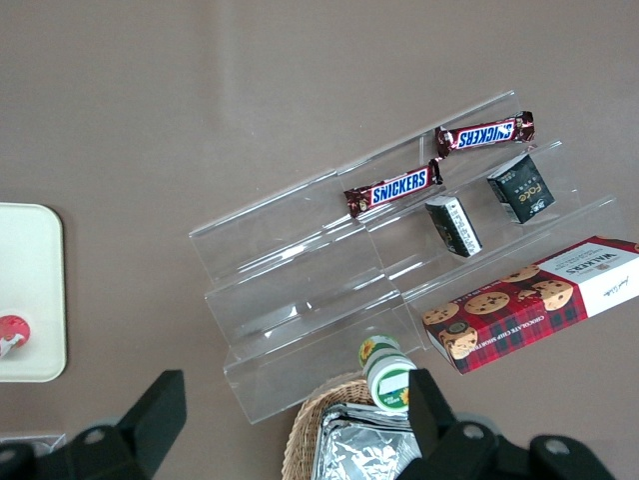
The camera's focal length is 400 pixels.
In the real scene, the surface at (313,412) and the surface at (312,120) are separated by 42.3 centimetres, point to point.
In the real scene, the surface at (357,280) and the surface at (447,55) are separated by 34.5 centimetres, point to point.
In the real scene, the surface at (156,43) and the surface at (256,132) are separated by 17.4 centimetres, point to point.
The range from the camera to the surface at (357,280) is 57.9 centimetres.
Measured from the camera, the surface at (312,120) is 56.2 centimetres away.
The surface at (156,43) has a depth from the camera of 53.8 centimetres.
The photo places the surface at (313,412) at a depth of 58.3 centimetres.
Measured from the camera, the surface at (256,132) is 55.9 centimetres away.
